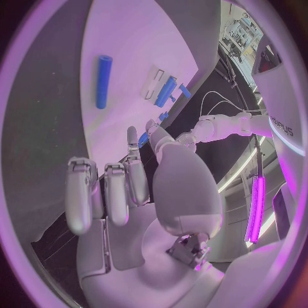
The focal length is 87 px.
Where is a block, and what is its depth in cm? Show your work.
Pixel: (165, 92)
Endpoints: (157, 106), (174, 78)
Span in pixels = √((174 − 157)² + (106 − 78)²) = 33 px
Physical span ≈ 6.4 cm
Distance from the camera = focal length × physical span ÷ span in pixels = 87 × 6.4 ÷ 33 = 16.9 cm
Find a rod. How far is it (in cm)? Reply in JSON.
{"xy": [102, 79], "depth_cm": 6.9}
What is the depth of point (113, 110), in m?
0.131
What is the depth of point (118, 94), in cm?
11.5
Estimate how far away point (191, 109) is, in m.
0.654
